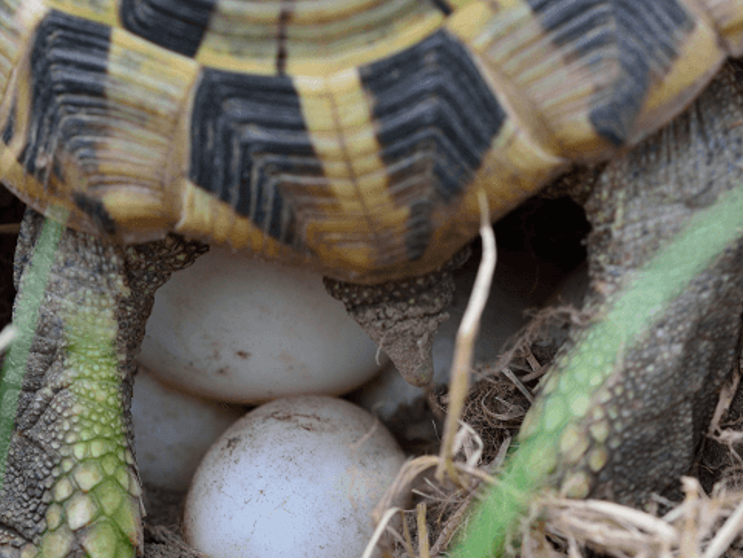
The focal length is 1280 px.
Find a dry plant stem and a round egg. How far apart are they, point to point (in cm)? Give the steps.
Dry plant stem: pixel (467, 343), depth: about 14.3 cm
Round egg: pixel (255, 333), depth: about 19.6 cm
Offset in the image plane: about 2.7 cm
Depth offset = 19.6 - 14.3 = 5.3 cm
Distance = sqrt(offset in the image plane^2 + depth offset^2) = sqrt(2.7^2 + 5.3^2) = 5.9 cm
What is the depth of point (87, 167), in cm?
16.5
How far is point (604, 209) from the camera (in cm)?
16.8
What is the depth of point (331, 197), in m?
0.163
